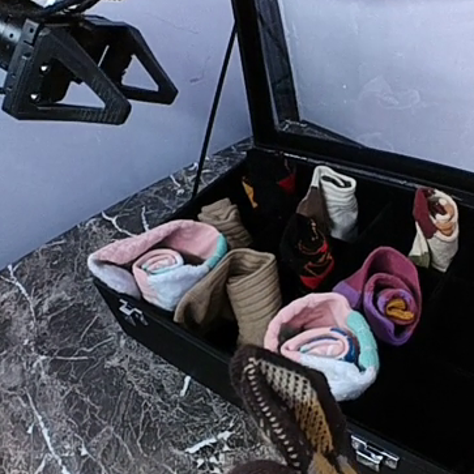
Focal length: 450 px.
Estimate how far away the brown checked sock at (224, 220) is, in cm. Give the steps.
Actual size ≈ 5.8 cm
Opposite edges: (209, 205), (249, 244)
Size in pixels = √((249 - 209)² + (244 - 205)²) = 56 px
Depth = focal length × actual size / size in pixels = 450 × 5.8 / 56 = 46.6 cm
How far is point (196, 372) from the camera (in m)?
0.36
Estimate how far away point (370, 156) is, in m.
0.42
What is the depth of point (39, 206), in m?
0.62
